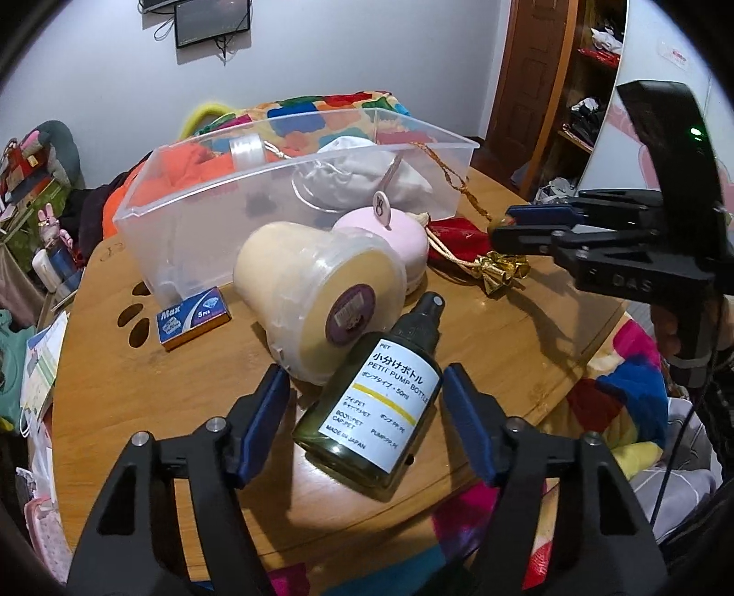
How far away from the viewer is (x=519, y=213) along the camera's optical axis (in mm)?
174

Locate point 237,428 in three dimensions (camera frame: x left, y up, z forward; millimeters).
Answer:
(39, -40, 72)

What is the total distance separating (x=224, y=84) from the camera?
108.5 centimetres

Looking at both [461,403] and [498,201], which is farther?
[498,201]

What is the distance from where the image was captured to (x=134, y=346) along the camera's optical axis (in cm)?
13.7

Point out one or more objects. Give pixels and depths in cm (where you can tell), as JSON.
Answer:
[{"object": "wooden table", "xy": [152, 394], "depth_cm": 11.9}, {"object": "clear plastic bin", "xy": [293, 183]}, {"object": "blue Max box", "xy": [192, 316], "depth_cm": 14.8}, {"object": "cream jar", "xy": [320, 284], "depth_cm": 9.2}, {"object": "dark green pump bottle", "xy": [376, 404], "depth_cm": 8.6}, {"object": "pink round container", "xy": [390, 229], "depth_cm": 15.5}]

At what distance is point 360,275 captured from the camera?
0.108 meters

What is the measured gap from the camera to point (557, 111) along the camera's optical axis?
0.922 meters

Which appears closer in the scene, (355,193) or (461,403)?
(461,403)

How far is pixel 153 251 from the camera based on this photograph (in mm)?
124

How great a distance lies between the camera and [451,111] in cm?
188.6

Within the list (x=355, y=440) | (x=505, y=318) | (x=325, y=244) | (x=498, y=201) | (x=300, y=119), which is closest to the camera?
(x=355, y=440)

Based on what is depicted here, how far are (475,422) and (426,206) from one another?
0.181 meters

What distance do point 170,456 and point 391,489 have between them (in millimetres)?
88

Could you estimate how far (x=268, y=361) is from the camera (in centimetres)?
14.1

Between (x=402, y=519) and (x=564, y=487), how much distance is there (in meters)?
0.070

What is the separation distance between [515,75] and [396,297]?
2467 mm

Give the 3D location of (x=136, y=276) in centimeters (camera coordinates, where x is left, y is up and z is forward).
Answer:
(19.8, 1.7, 18.1)
